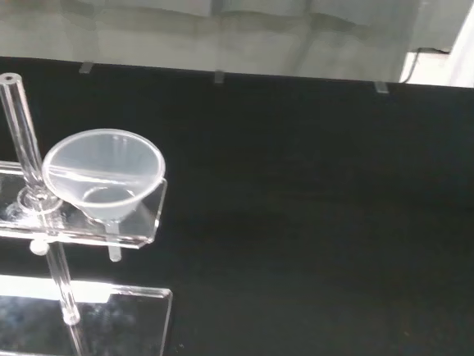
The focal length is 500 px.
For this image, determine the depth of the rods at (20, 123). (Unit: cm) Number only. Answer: 37.1
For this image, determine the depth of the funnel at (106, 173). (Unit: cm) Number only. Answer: 41.3
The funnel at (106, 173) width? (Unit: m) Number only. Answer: 0.076
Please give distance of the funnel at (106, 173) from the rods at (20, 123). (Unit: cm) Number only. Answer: 7.6
